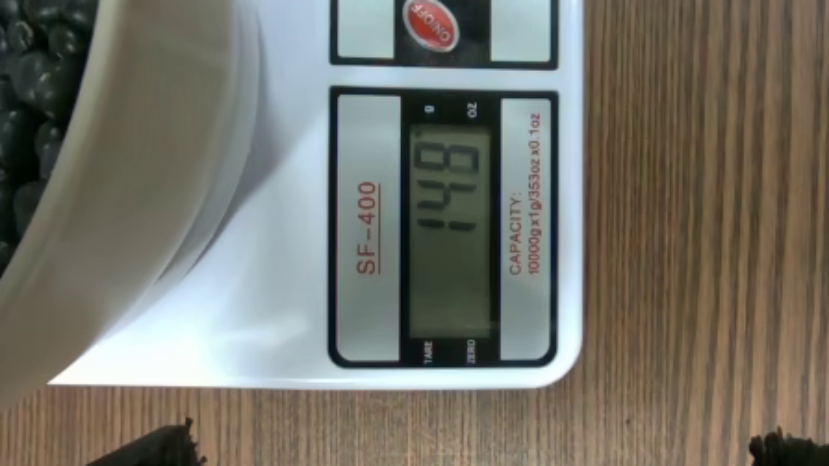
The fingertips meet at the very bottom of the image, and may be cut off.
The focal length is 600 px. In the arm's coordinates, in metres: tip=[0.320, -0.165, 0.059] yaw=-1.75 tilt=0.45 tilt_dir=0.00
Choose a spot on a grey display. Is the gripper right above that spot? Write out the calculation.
Grey display: pixel (447, 147)
Spot straight below the gripper: (508, 384)
Error right in the image ≈ -0.016 m
Error up in the image ≈ 0.058 m
Image right, in the arm's axes = (cos(yaw), sin(yaw)) = (cos(-1.75), sin(-1.75)) = (-0.178, -0.984)
Image up, in the arm's axes = (-sin(yaw), cos(yaw)) = (0.984, -0.178)
Move = error right * image right + error up * image up = -0.016 * (-0.178, -0.984) + 0.058 * (0.984, -0.178) = (0.060, 0.005) m
New position = tip + move = (0.320, -0.165) + (0.060, 0.005) = (0.380, -0.160) m
Distance to move = sqrt(0.060^2 + 0.005^2) = 0.060 m
Lined up (within 0.02 m)? 0.060 >= 0.02, so no
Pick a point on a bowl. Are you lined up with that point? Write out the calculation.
Bowl: pixel (80, 245)
Spot straight below the gripper: (508, 384)
Error right in the image ≈ -0.055 m
Error up in the image ≈ 0.034 m
Image right, in the arm's axes = (cos(yaw), sin(yaw)) = (cos(-1.75), sin(-1.75)) = (-0.178, -0.984)
Image up, in the arm's axes = (-sin(yaw), cos(yaw)) = (0.984, -0.178)
Move = error right * image right + error up * image up = -0.055 * (-0.178, -0.984) + 0.034 * (0.984, -0.178) = (0.043, 0.048) m
New position = tip + move = (0.320, -0.165) + (0.043, 0.048) = (0.363, -0.117) m
Distance to move = sqrt(0.043^2 + 0.048^2) = 0.064 m
Lined up (within 0.02 m)? 0.064 >= 0.02, so no
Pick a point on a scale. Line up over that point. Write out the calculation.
Scale: pixel (386, 275)
Spot straight below the gripper: (508, 384)
Error right in the image ≈ -0.030 m
Error up in the image ≈ 0.026 m
Image right, in the arm's axes = (cos(yaw), sin(yaw)) = (cos(-1.75), sin(-1.75)) = (-0.178, -0.984)
Image up, in the arm's axes = (-sin(yaw), cos(yaw)) = (0.984, -0.178)
Move = error right * image right + error up * image up = -0.030 * (-0.178, -0.984) + 0.026 * (0.984, -0.178) = (0.031, 0.025) m
New position = tip + move = (0.320, -0.165) + (0.031, 0.025) = (0.351, -0.140) m
Distance to move = sqrt(0.031^2 + 0.025^2) = 0.040 m
Already lined up (within 0.02 m)? 0.040 >= 0.02, so no
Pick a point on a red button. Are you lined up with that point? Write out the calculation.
Red button: pixel (431, 25)
Spot straight below the gripper: (508, 384)
Error right in the image ≈ -0.020 m
Error up in the image ≈ 0.088 m
Image right, in the arm's axes = (cos(yaw), sin(yaw)) = (cos(-1.75), sin(-1.75)) = (-0.178, -0.984)
Image up, in the arm's axes = (-sin(yaw), cos(yaw)) = (0.984, -0.178)
Move = error right * image right + error up * image up = -0.020 * (-0.178, -0.984) + 0.088 * (0.984, -0.178) = (0.090, 0.004) m
New position = tip + move = (0.320, -0.165) + (0.090, 0.004) = (0.410, -0.161) m
Distance to move = sqrt(0.090^2 + 0.004^2) = 0.090 m
Lined up (within 0.02 m)? 0.090 >= 0.02, so no
